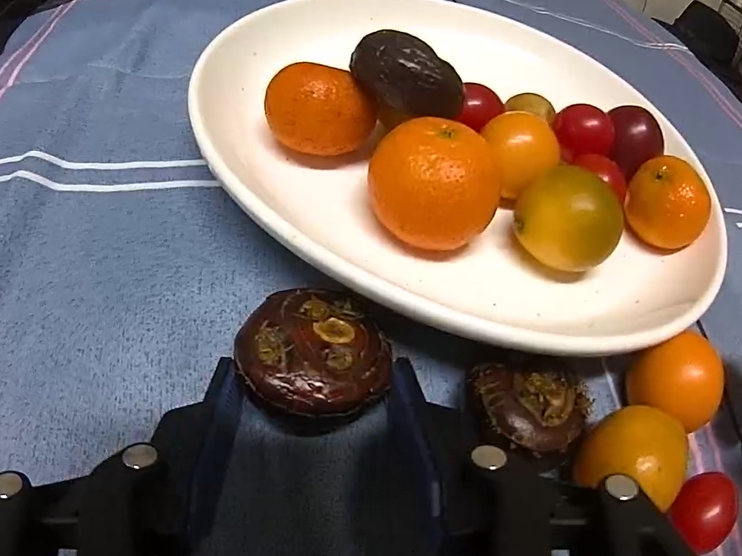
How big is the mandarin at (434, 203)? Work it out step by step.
Actual size ~ 4.3 cm
Edges: (434, 117), (434, 250)
Size in pixels = 250 - 117 = 133 px
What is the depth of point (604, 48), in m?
0.360
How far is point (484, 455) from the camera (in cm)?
7.7
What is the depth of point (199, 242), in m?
0.156
